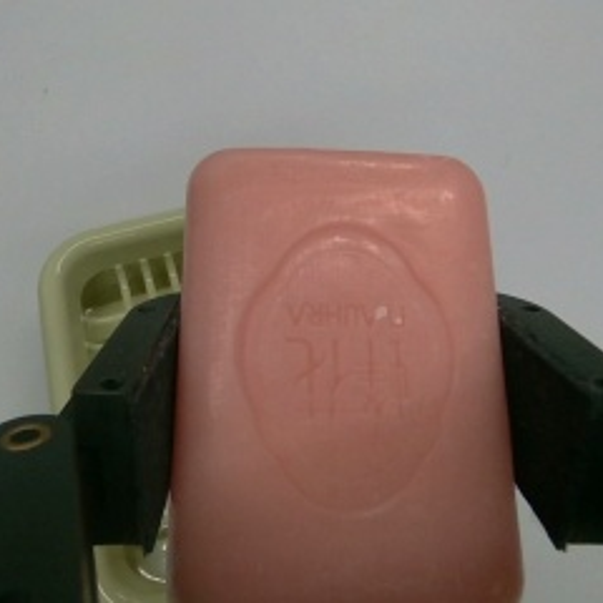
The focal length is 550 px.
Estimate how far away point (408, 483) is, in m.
0.068
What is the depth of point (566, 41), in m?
0.274
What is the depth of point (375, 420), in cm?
7.0
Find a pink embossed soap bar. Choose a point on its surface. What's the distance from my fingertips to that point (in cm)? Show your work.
Where the fingertips would meet: at (320, 338), depth: about 11.4 cm
Pink embossed soap bar: at (342, 491), depth: about 6.8 cm
Forward = object depth - fingertip depth = 6.8 - 11.4 = -4.6 cm
Right of the fingertips: about -0.1 cm
Down from the fingertips: about 1.6 cm
Straight-line distance = sqrt(forward^2 + right^2 + down^2) = sqrt((-4.6)^2 + (-0.1)^2 + 1.6^2) = 4.9 cm
